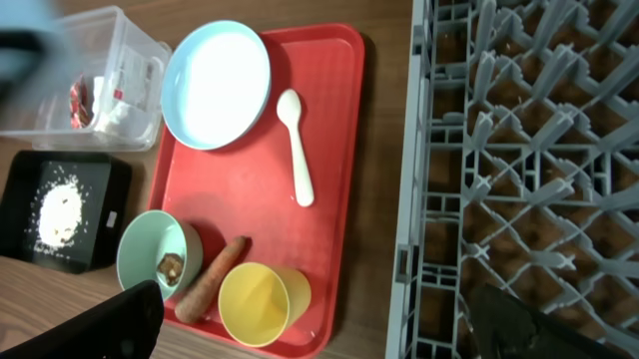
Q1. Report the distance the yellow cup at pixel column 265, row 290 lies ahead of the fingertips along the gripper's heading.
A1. Around 0.208 m forward.

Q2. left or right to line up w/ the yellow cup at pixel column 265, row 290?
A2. For the yellow cup at pixel column 265, row 290, it's left.

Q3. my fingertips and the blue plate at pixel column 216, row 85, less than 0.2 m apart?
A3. no

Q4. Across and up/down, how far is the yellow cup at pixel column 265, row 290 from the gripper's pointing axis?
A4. Move 0.059 m left and 0.196 m down.

